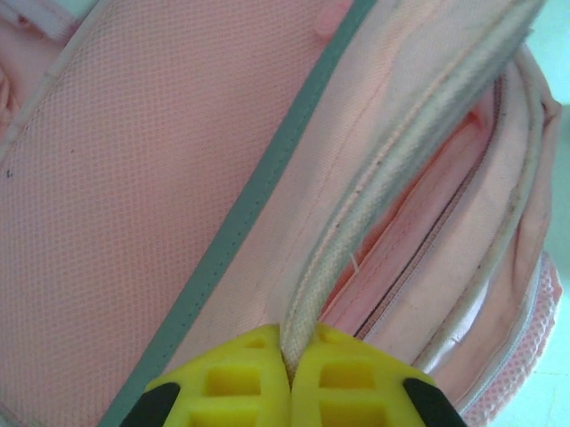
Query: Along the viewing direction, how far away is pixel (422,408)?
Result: approx. 56 mm
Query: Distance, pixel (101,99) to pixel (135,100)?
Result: approx. 15 mm
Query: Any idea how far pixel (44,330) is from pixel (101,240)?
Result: approx. 44 mm
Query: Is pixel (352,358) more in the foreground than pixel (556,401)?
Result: yes
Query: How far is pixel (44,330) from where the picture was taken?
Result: approx. 144 mm
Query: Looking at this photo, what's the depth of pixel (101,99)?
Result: approx. 150 mm
